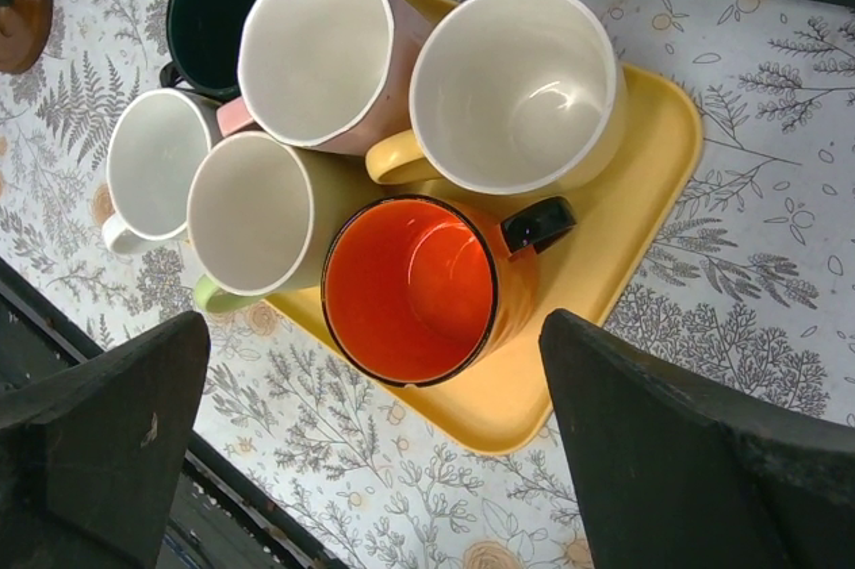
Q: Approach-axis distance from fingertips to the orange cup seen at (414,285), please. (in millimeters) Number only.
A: 119
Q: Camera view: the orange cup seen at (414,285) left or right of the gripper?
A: right
